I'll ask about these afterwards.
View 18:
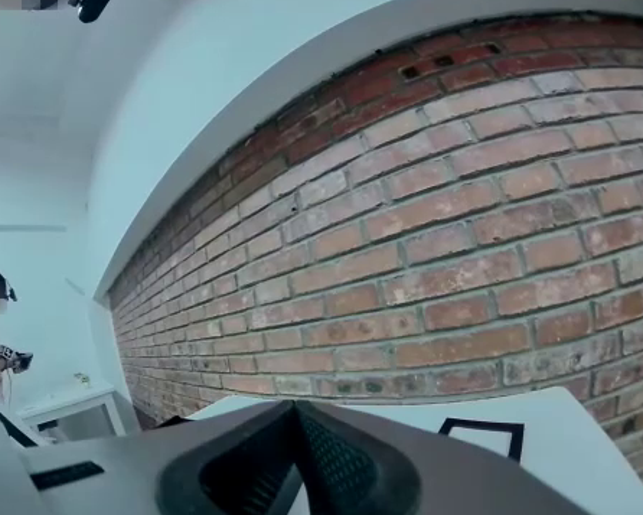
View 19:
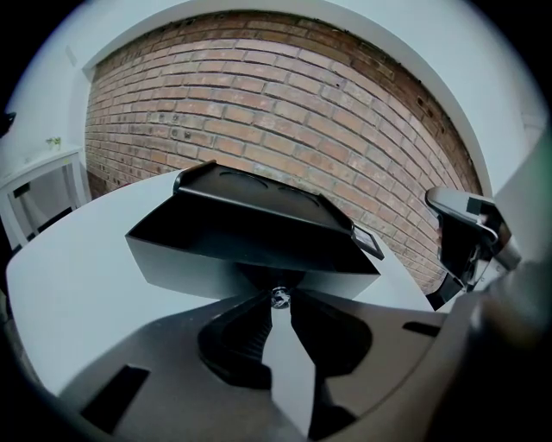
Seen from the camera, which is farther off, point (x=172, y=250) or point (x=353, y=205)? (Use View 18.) Farther: point (x=172, y=250)
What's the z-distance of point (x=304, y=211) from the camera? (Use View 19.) Depth: 176mm.
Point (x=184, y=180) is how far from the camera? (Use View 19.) Its depth is about 122mm.
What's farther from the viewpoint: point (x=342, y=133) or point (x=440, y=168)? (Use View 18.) Point (x=342, y=133) is the farther one.
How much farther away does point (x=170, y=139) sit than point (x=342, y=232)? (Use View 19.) My estimate is 225mm.
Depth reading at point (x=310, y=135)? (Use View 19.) 381mm, roughly.
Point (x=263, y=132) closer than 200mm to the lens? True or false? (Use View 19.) False
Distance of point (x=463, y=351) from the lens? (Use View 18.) About 307mm from the camera.
